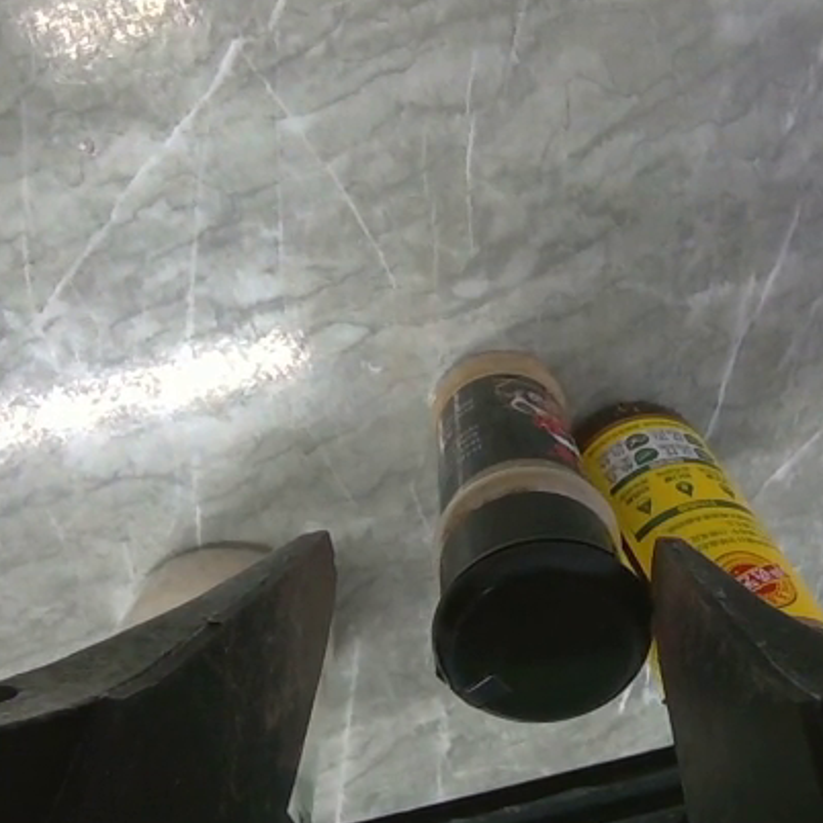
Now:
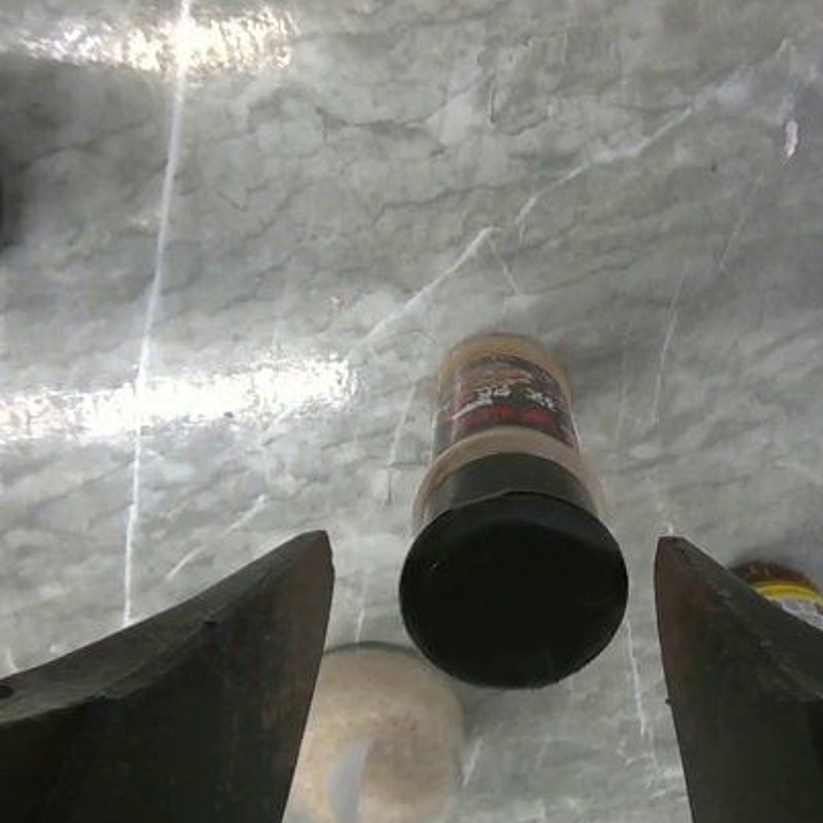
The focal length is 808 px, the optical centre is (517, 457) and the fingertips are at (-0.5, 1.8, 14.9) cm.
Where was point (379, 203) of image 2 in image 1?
[106, 21]
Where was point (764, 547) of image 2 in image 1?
[624, 383]
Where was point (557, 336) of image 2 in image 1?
[345, 162]
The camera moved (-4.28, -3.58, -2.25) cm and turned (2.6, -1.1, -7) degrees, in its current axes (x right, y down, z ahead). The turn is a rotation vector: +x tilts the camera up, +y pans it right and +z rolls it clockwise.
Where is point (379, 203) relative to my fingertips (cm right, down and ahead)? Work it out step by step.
Same point in image 1: (106, 21)
Lens distortion: small
Without the rotation = (106, 21) rotated by (-2.6, 1.1, 7) degrees = (187, 27)
Shift in x = 187 - 379 = -192 px
Pixels from centre = 187 - 517 = -330 px
Depth = (focal length × move right - pixels from centre × move ahead) / shift = (808 × (-4.28) - (-330) × (-2.25)) / (-192) = (-3458.24 - 742.5) / (-192) = -4200.74 / (-192) = 21.9 cm
Right of the camera = (x - centre x) × depth / focal length = (379 - 517) × 21.9 / 808 = -3.7 cm
Down from the camera = (y - centre y) × depth / focal length = (203 - 457) × 21.9 / 808 = -6.9 cm
Offset = (right, down, depth) - fingertips = (-3.7, -6.9, 21.9) - (-0.5, 1.8, 14.9) = (-3.2, -8.7, 7.0) cm
Would closing now pinch that exact spot? no
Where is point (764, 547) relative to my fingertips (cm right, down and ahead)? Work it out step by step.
Same point in image 1: (624, 383)
Lens distortion: small
Without the rotation = (624, 383) rotated by (-2.6, 1.1, 7) degrees = (645, 434)
Shift in x = 645 - 764 = -119 px
Pixels from centre = 645 - 517 = 128 px
Depth = (focal length × move right - pixels from centre × move ahead) / shift = (808 × (-4.28) - 128 × (-2.25)) / (-119) = (-3458.24 - (-288)) / (-119) = -3170.24 / (-119) = 26.6 cm
Right of the camera = (x - centre x) × depth / focal length = (764 - 517) × 26.6 / 808 = 8.1 cm
Down from the camera = (y - centre y) × depth / focal length = (547 - 457) × 26.6 / 808 = 3.0 cm
Offset = (right, down, depth) - fingertips = (8.1, 3.0, 26.6) - (-0.5, 1.8, 14.9) = (8.6, 1.2, 11.7) cm
Would closing now pinch that exact spot? no
